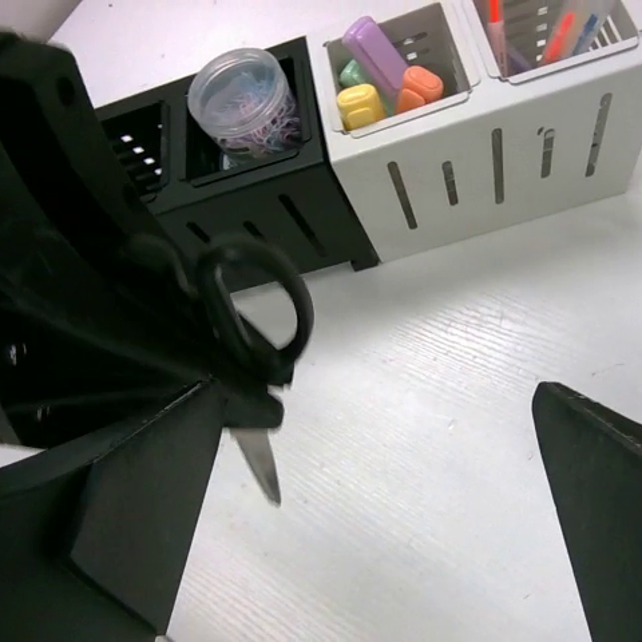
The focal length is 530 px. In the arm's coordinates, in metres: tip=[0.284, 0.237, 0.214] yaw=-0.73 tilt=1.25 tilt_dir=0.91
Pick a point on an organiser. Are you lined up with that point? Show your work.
Organiser: at (487, 175)
Spot straight below the gripper: (455, 473)
Offset right in the picture ≈ 0.039 m
Offset up in the picture ≈ 0.173 m
Picture right, in the arm's axes = (cos(yaw), sin(yaw)) = (cos(-0.73), sin(-0.73)) = (0.745, -0.667)
Picture up, in the arm's axes = (-sin(yaw), cos(yaw)) = (0.667, 0.745)
Move = offset right · picture right + offset up · picture up = 0.039 · (0.745, -0.667) + 0.173 · (0.667, 0.745) = (0.144, 0.103) m
Target = tip + move = (0.284, 0.237) + (0.144, 0.103) = (0.428, 0.340) m
Length of the move = √(0.144² + 0.103²) = 0.177 m
Lined up (within 0.02 m)? 0.177 ≥ 0.02, so no
